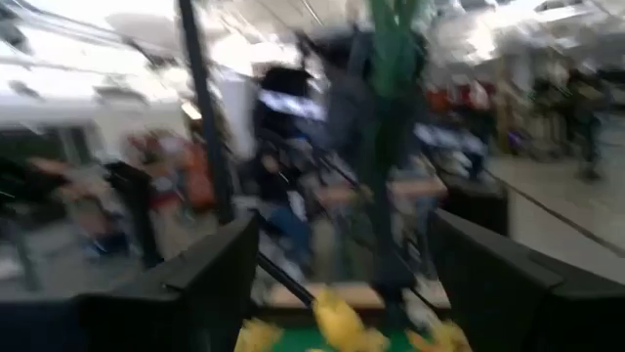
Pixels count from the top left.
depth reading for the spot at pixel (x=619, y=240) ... 100 inches.
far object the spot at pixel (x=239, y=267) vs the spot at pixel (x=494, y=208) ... The spot at pixel (x=494, y=208).
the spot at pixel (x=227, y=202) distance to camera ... 30 inches.
